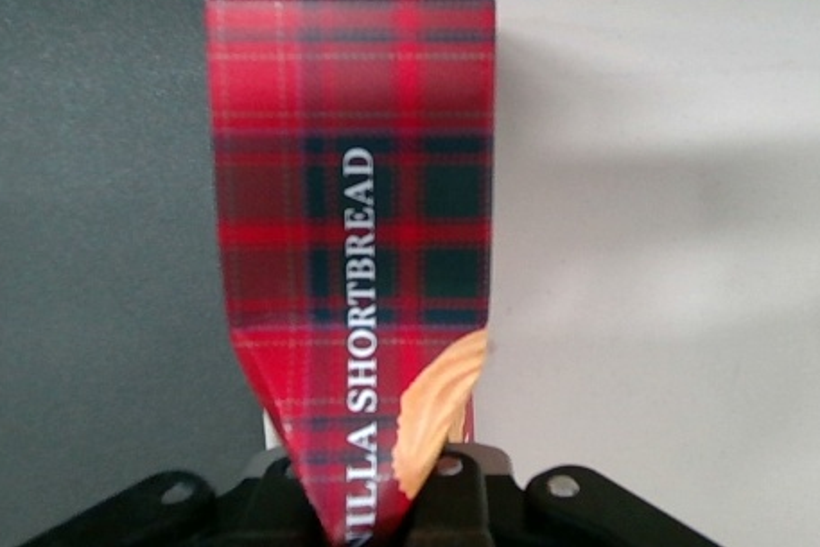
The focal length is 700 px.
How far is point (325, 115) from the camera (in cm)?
9.7
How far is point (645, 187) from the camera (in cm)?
21.4
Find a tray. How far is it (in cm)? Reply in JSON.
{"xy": [750, 88], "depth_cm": 21.4}
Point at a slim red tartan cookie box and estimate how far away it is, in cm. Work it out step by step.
Position in the image: (352, 92)
Opposite edges: (222, 275), (488, 267)
Apparent span = √((488 - 222)² + (275 - 267)²) = 266 px
Actual span ≈ 3.8 cm
Distance = focal length · actual span / apparent span = 700 · 3.8 / 266 = 10.0 cm
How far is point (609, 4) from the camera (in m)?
0.208
